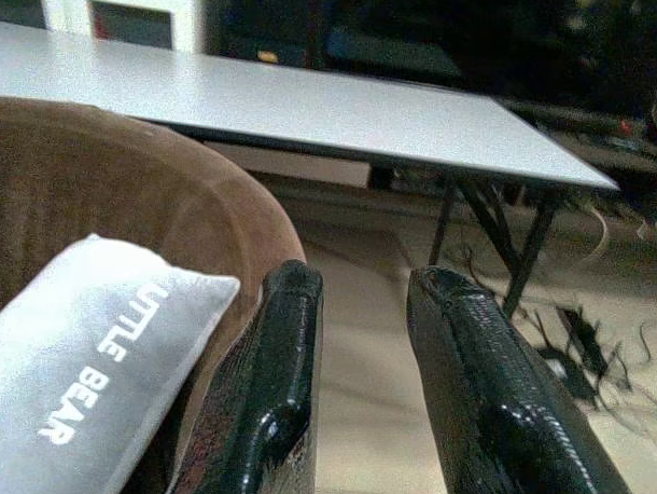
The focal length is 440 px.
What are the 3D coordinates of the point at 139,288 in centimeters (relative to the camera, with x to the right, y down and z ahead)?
(-17.8, 3.9, 41.3)

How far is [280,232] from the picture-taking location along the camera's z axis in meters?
0.52

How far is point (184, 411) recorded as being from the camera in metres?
0.42

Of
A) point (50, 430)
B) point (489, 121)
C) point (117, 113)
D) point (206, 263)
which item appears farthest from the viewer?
point (489, 121)

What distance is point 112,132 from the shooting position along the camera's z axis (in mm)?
591

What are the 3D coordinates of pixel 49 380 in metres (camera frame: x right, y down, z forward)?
(-0.236, 0.112, 0.369)

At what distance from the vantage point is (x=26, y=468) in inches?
13.41

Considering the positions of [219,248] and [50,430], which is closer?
[50,430]

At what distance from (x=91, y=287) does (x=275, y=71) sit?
2.846 feet

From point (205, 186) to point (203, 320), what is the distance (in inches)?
7.96

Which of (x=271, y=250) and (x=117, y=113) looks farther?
(x=117, y=113)

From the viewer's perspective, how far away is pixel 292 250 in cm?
51.2

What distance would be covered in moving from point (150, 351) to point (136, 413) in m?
0.05

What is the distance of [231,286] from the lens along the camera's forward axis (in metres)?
0.43

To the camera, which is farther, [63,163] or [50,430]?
[63,163]

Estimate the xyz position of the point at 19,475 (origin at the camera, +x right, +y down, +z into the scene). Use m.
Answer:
(-0.237, 0.175, 0.339)

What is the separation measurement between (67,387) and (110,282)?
0.10 metres

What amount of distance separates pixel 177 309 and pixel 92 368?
3.30 inches

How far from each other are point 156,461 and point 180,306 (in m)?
0.16

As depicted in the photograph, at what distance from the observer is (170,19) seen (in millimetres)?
1194

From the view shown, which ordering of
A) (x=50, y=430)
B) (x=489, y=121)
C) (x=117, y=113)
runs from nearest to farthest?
(x=50, y=430) → (x=117, y=113) → (x=489, y=121)

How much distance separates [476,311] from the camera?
72 millimetres

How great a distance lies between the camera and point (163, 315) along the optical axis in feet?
1.32
